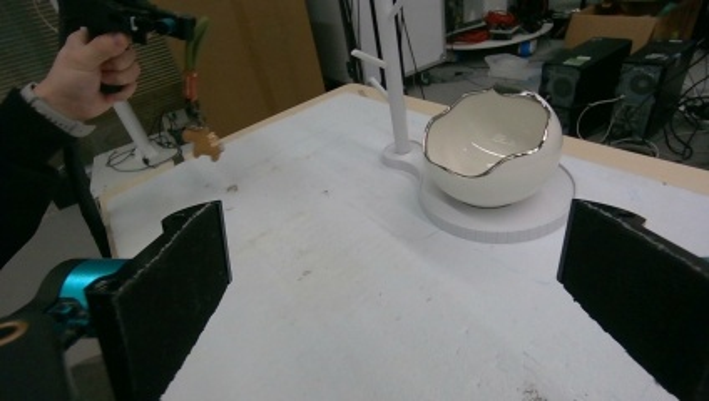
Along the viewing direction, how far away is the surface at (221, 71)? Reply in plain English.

It's about 184.0 cm away.

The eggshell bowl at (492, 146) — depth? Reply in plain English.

Approximately 39.9 cm.

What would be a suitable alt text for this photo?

A gripper's black jaws face a white table holding a cream bowl on a round white stand, while a hand holds a device at the left.

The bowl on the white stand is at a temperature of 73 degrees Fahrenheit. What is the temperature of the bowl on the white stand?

The bowl is at 73 degrees Fahrenheit.

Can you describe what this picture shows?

A cream bowl with a jagged silvery rim sits on a white stand on a table, with two black gripper jaws in front, a person's hand holding a black device on the left, and computer towers and cables in the background.

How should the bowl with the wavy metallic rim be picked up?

Gently, with a careful grip

